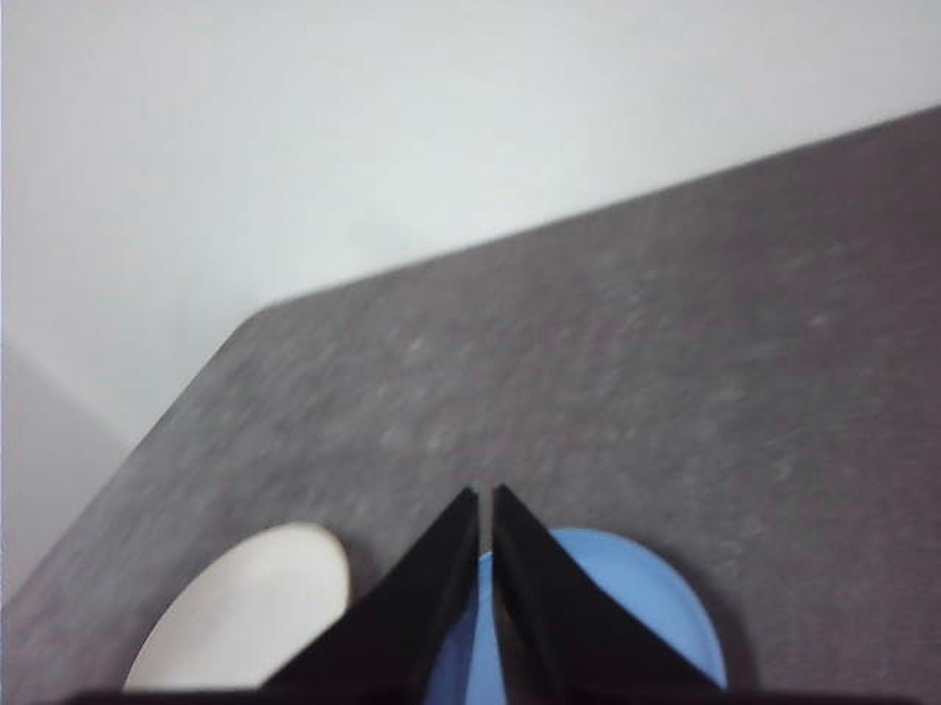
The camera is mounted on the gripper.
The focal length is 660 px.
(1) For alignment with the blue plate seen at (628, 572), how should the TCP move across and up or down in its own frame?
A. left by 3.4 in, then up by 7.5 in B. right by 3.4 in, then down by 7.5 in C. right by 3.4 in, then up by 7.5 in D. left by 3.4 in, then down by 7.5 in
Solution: B
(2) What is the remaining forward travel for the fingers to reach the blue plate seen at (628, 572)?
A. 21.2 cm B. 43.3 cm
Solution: A
